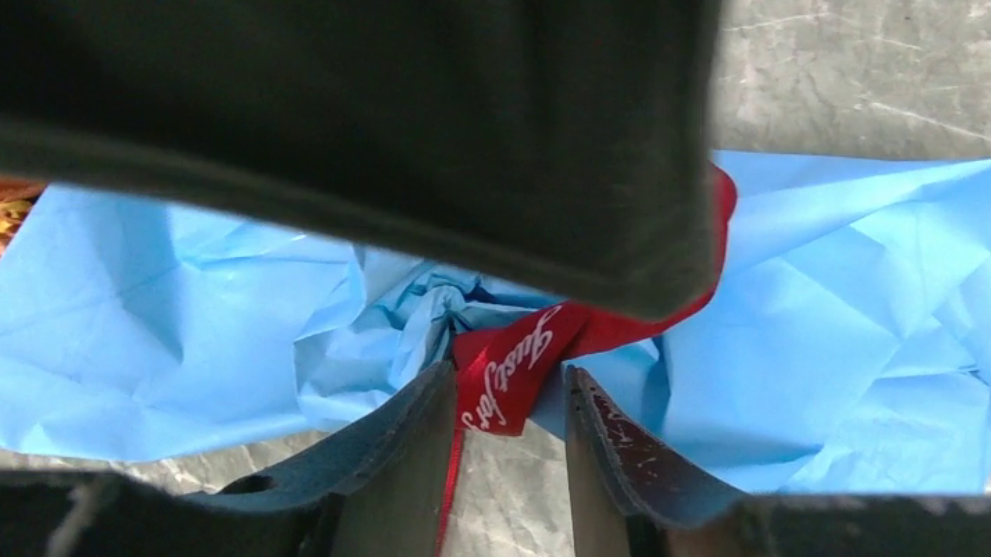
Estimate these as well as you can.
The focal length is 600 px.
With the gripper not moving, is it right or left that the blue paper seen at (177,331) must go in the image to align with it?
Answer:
right
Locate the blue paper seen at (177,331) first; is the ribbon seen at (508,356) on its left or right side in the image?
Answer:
right
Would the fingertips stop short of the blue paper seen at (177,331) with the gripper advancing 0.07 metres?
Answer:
no
